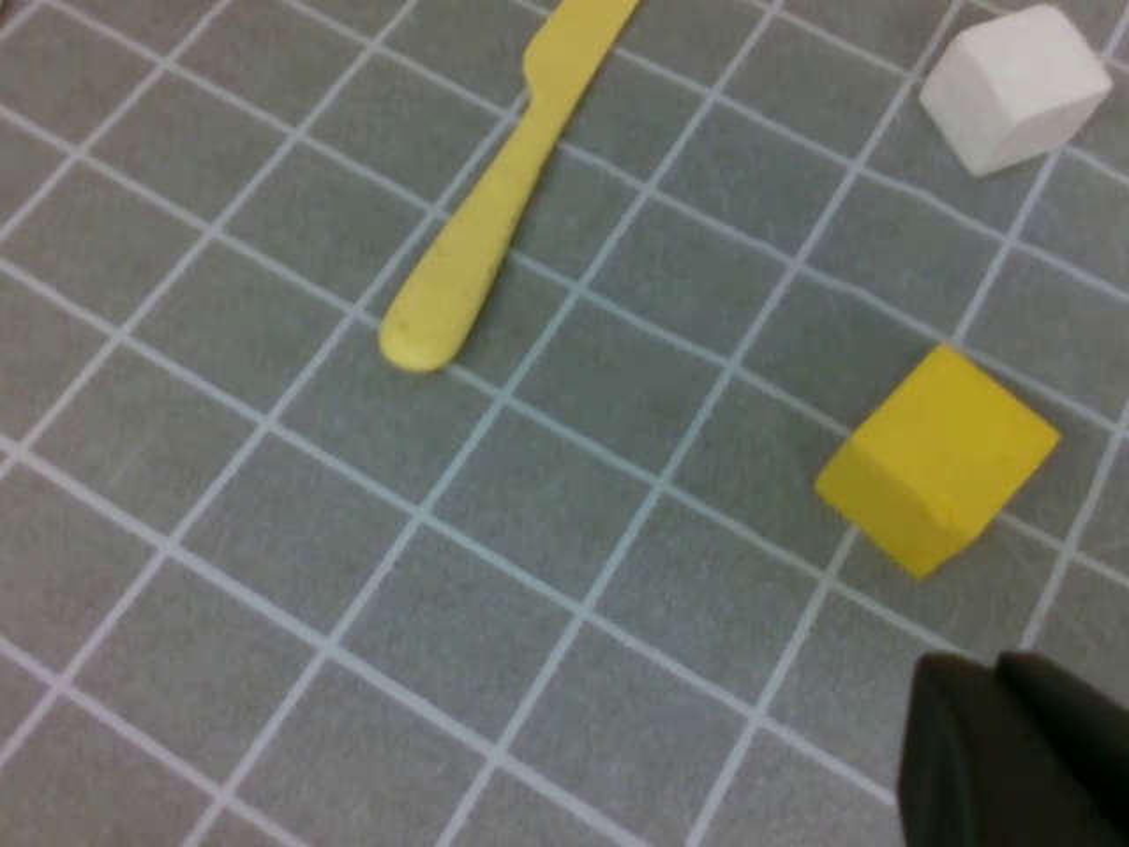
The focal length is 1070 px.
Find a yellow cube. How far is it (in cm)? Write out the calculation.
Location: (935, 459)
Endpoints: (870, 538), (1001, 385)
Span in pixels = √((1001 − 870)² + (538 − 385)²) = 201 px
Physical span ≈ 4.7 cm
Distance from the camera = focal length × physical span / span in pixels = 1070 × 4.7 / 201 = 25.0 cm
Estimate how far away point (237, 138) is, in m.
0.303
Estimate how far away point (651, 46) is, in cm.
32.1
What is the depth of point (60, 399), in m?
0.272
